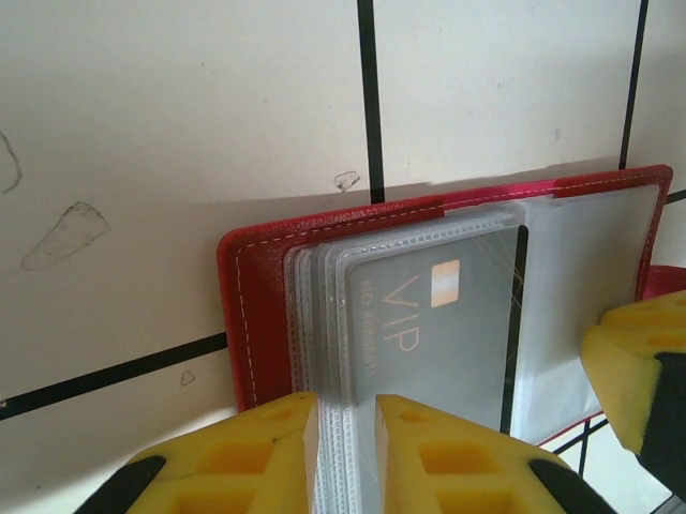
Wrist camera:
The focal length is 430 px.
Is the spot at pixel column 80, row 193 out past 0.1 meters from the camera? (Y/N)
N

